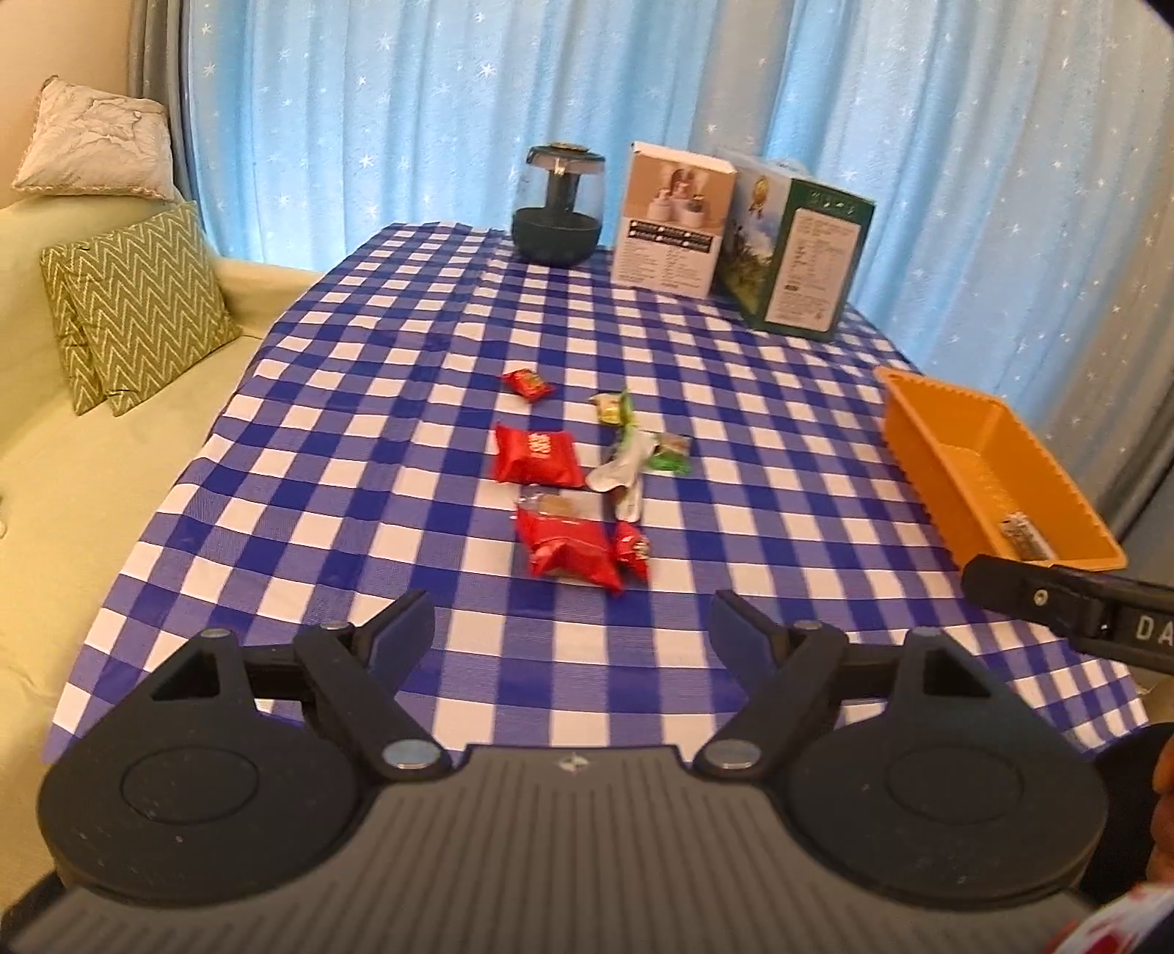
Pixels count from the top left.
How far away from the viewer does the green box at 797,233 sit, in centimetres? 57.1
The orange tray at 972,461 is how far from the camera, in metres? 0.502
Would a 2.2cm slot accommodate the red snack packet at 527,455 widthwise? no
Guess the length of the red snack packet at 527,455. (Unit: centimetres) 5.6
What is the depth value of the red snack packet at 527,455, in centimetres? 36.6
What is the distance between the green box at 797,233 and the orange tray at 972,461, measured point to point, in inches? 13.3
